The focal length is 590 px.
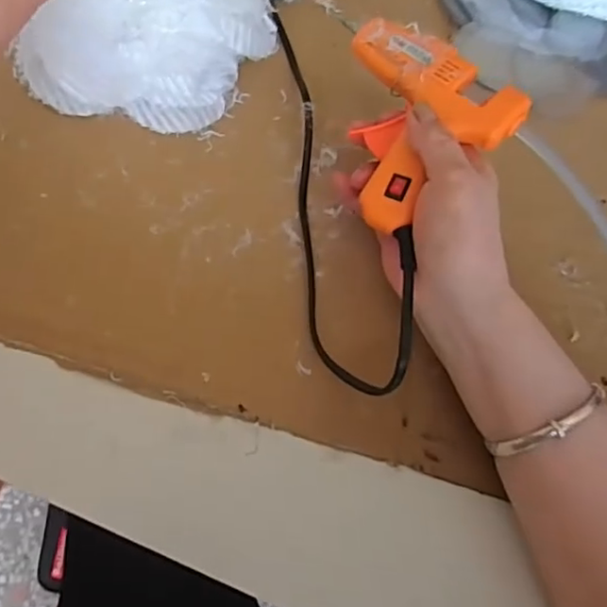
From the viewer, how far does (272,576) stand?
1.608ft

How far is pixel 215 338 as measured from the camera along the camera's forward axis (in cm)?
34.7

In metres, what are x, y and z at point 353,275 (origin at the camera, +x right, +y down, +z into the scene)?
(0.027, -0.022, 0.375)

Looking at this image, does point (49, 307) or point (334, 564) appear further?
point (334, 564)

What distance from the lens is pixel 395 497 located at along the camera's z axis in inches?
18.61

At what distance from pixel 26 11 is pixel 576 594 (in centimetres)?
38.8

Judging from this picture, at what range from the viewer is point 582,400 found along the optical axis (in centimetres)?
31.9

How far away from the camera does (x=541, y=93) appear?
0.47 m

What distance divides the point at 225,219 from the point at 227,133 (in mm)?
69

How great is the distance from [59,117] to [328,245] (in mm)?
204

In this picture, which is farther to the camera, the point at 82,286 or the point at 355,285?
the point at 355,285

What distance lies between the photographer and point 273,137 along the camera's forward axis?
1.322 feet

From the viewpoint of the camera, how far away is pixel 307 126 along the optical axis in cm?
39.3

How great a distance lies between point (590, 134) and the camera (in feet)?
1.54

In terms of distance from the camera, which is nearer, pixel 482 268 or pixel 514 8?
pixel 482 268

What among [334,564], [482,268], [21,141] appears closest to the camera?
[482,268]

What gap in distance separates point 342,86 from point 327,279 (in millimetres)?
161

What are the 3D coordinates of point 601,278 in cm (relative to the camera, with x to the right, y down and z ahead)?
(18.6, -2.2, 42.0)

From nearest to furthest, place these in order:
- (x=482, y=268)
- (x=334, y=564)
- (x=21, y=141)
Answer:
(x=482, y=268) → (x=21, y=141) → (x=334, y=564)

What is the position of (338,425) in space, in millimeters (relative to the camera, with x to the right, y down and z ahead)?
(15, 63, 348)

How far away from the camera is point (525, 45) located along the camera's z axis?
511 millimetres

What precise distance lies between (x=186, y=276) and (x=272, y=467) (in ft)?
0.67

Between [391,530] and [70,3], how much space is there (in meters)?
0.43
